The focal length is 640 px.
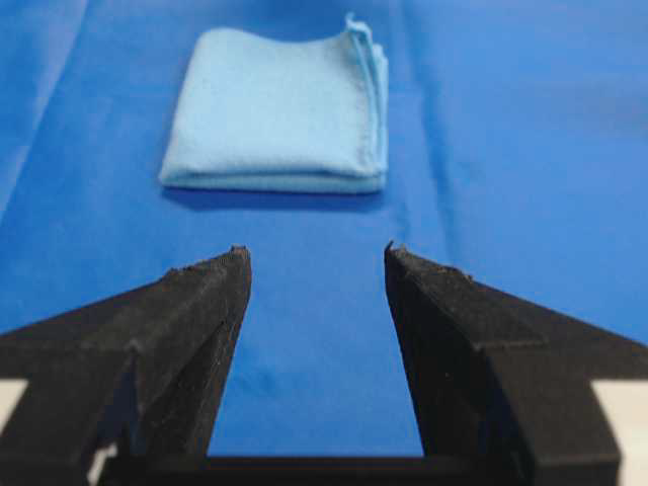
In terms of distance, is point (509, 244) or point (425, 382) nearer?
point (425, 382)

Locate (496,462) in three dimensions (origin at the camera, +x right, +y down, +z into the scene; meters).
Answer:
(0.025, 0.031, 0.089)

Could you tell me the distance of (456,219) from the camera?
0.397m

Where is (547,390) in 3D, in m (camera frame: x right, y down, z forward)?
(0.032, 0.021, 0.088)

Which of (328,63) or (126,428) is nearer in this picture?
(126,428)

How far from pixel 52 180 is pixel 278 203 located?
151 millimetres

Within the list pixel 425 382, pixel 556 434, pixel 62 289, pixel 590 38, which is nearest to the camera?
pixel 556 434

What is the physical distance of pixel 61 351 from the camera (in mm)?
92

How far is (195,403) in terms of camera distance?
129 millimetres

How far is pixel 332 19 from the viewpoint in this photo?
1.762ft

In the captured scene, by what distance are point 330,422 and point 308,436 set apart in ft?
0.043

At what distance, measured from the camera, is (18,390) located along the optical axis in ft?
0.293

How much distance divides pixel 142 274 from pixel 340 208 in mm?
128

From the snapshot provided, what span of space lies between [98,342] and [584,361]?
7.0cm

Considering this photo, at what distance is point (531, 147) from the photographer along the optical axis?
435 mm

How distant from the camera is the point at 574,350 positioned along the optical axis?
0.091 m

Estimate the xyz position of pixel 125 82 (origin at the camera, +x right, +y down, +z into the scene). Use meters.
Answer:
(-0.142, -0.119, 0.489)

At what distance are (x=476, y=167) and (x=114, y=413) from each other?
1.207 ft

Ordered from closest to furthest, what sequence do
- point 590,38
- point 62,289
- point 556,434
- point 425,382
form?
point 556,434 → point 425,382 → point 62,289 → point 590,38

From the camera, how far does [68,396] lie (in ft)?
0.292

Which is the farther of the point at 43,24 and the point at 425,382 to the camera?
the point at 43,24

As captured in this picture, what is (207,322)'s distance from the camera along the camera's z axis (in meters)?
0.127

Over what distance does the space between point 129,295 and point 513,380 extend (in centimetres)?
6.9
